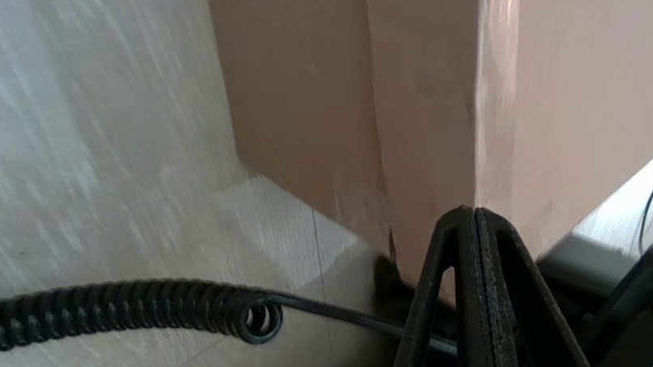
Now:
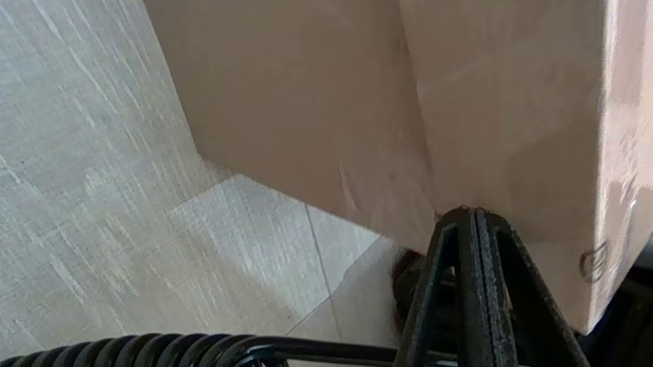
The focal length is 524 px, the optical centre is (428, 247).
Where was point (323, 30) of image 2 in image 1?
[333, 104]
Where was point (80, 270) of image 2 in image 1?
[146, 230]
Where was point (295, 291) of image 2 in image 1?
[294, 267]
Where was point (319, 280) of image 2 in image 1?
[314, 261]
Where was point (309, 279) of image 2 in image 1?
[307, 260]
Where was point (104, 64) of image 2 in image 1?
[185, 92]
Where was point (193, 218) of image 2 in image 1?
[227, 203]
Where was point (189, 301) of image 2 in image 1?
[215, 263]
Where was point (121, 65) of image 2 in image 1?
[196, 93]
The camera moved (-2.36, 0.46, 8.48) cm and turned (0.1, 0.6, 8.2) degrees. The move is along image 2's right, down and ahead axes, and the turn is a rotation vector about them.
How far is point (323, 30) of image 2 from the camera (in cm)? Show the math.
Match in image 1: (333, 104)
Lens distortion: small
Corrected for the turn = (333, 104) rotated by (-0.1, -0.6, -8.2) degrees = (308, 120)
Shift in y = 120 - 30 = 90 px
Pixels from centre = 120 - 247 = -127 px
Depth = (focal length * move down - pixels from centre * move ahead) / shift = (524 * 0.46 - (-127) * 8.48) / 90 = (241.04 - (-1076.96)) / 90 = 1318 / 90 = 14.6 cm
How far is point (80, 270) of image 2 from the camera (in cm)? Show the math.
Match in image 1: (146, 230)
Lens distortion: small
Corrected for the turn = (146, 230) rotated by (-0.1, -0.6, -8.2) degrees = (139, 272)
Shift in x = 139 - 80 = 59 px
Pixels from centre = 139 - 428 = -289 px
Depth = (focal length * move right - pixels from centre * move ahead) / shift = (524 * (-2.36) - (-289) * 8.48) / 59 = (-1236.64 - (-2450.72)) / 59 = 1214.08 / 59 = 20.6 cm
